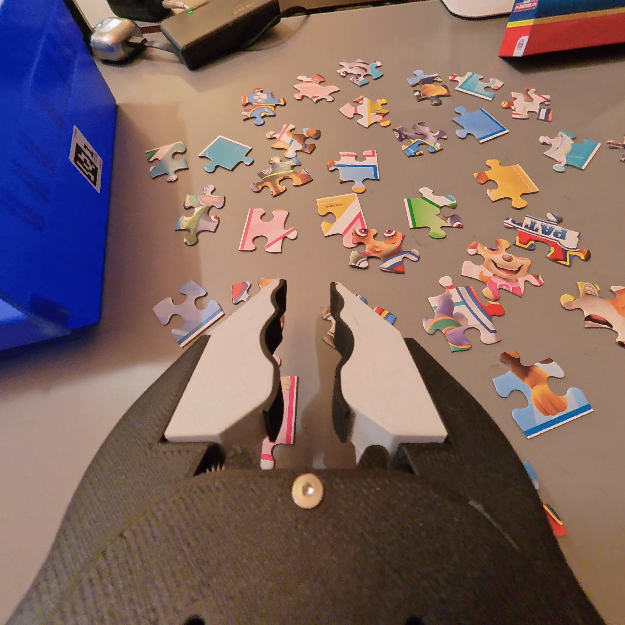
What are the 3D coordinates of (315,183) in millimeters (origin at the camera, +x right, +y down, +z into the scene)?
(2, -111, 224)

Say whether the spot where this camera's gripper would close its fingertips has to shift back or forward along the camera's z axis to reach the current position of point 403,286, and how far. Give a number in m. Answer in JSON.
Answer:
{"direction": "forward", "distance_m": 0.030}

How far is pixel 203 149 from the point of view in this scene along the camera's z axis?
248mm

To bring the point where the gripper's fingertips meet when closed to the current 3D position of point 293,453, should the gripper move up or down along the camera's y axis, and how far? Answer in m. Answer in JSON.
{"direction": "down", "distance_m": 0.093}

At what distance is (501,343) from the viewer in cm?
16.4

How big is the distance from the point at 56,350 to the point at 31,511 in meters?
0.091

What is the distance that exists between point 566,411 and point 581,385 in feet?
0.066

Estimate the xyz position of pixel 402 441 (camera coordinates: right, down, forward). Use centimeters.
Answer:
(2.2, 3.1, 6.3)

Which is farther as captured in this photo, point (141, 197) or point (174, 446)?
point (141, 197)

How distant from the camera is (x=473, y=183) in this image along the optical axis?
0.215 meters

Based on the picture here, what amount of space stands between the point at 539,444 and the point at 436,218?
158 millimetres

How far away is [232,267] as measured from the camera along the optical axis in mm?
196

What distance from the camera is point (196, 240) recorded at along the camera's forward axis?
0.205 metres

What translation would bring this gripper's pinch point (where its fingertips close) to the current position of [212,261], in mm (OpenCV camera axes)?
(-76, -24, 46)

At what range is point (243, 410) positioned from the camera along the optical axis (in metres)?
0.069

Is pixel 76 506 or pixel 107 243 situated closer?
pixel 76 506

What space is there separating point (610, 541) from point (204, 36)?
1.674 ft

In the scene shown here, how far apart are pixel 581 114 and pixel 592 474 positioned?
303 millimetres

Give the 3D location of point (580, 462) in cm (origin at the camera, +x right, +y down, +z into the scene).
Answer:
(14.0, 7.8, 13.7)

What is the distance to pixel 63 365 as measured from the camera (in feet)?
0.561

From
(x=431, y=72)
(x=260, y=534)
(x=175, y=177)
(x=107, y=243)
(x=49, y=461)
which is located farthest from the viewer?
(x=431, y=72)

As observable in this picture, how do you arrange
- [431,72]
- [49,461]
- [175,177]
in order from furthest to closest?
[431,72], [175,177], [49,461]

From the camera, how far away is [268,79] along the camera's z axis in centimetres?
28.7

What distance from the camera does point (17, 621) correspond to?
0.129ft

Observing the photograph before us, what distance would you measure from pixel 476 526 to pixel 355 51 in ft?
1.382

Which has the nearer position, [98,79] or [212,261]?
[212,261]

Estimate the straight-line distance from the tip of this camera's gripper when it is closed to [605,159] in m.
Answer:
0.276
